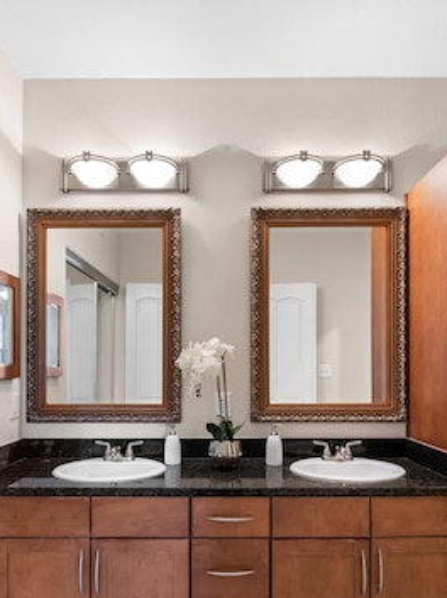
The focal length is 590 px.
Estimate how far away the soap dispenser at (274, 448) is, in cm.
268.0
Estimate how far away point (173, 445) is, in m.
2.68
